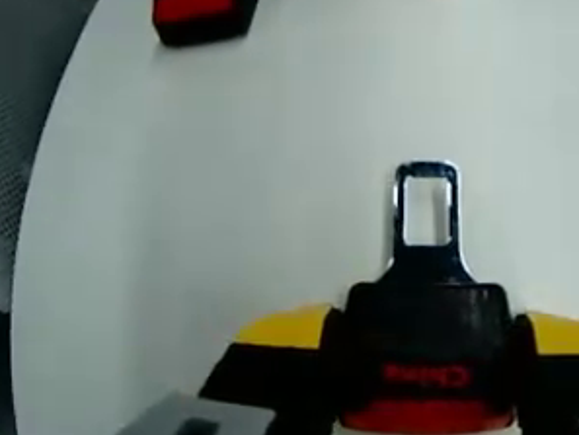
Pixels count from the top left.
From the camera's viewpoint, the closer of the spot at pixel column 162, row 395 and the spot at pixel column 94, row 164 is the spot at pixel column 162, row 395.
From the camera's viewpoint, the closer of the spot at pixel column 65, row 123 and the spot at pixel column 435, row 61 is the spot at pixel column 435, row 61.
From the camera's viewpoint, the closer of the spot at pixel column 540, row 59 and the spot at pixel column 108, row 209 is the spot at pixel column 540, row 59.
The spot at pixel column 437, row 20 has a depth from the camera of 16.4 centimeters.
